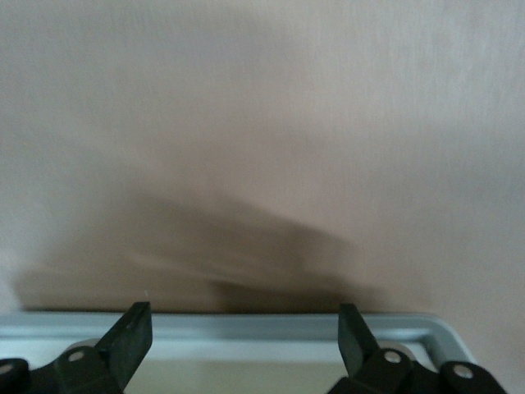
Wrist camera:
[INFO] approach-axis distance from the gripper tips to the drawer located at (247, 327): 0.7 inches
